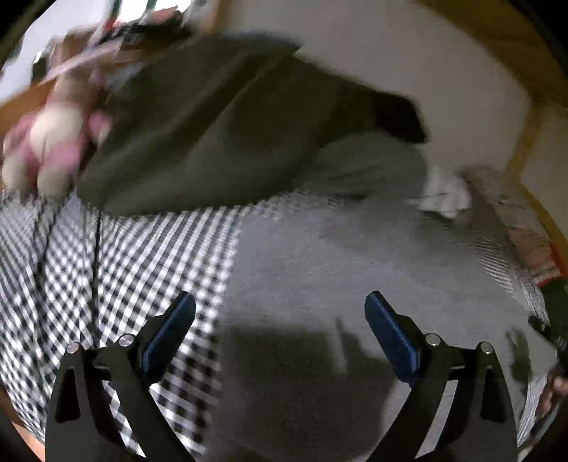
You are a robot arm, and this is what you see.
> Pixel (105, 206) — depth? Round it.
7in
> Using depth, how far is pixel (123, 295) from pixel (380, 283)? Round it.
9in
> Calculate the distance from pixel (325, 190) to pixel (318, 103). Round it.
5in
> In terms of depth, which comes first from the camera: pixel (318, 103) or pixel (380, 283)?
Pixel (380, 283)
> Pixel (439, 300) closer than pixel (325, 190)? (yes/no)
Yes
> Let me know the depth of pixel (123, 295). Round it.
6in
